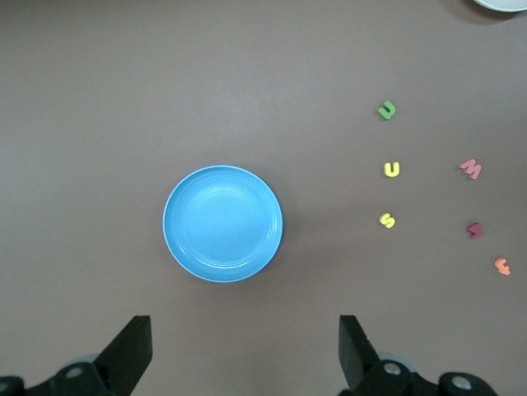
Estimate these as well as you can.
1. Is the blue plate more than 3 inches wide, edge to edge?
Yep.
2. The blue plate is how far from the camera, in inches?
About 21.4 inches.
